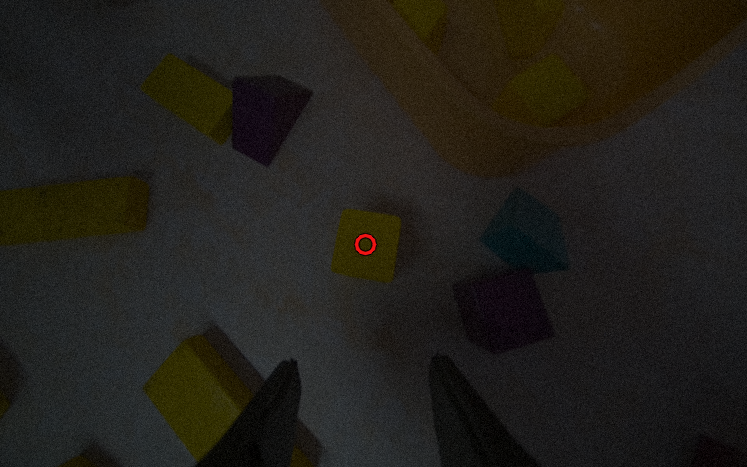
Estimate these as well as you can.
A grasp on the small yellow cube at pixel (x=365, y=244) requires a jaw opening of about 3.0 cm.
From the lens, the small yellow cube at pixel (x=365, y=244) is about 12.6 cm away.
